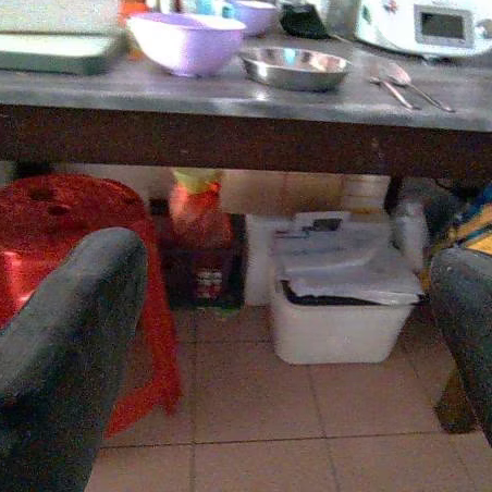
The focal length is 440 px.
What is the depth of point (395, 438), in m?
0.961
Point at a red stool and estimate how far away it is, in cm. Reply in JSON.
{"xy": [15, 233], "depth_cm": 69.7}
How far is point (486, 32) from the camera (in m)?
0.881
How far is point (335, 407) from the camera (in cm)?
101.1
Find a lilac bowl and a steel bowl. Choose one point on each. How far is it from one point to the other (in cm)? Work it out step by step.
Lilac bowl: pixel (189, 45), depth ≈ 52.6 cm
Steel bowl: pixel (294, 73), depth ≈ 53.7 cm
Gap across the image ≈ 12.9 cm
Depth gap = 53.7 - 52.6 = 1.1 cm
Distance = √(gap across the image² + depth gap²) = √(12.9² + 1.1²) = 12.9 cm
